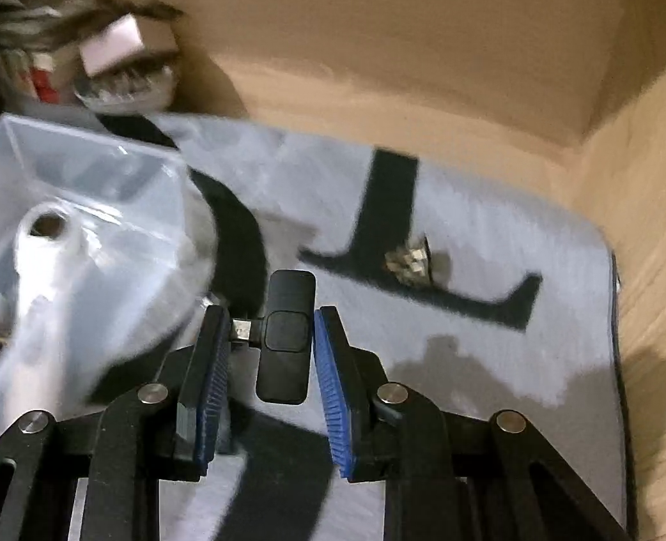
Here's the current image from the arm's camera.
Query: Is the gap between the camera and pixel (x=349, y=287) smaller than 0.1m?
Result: no
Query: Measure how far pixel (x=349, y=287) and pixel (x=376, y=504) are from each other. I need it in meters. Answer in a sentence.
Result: I get 0.131m.
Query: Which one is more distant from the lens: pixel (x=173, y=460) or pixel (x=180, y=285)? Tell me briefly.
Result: Probably pixel (x=180, y=285).
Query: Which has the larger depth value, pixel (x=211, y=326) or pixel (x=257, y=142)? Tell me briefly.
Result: Pixel (x=257, y=142).
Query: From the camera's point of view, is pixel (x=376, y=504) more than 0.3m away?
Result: no
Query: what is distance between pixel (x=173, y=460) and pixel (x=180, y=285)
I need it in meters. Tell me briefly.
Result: Around 0.175m, point to point.
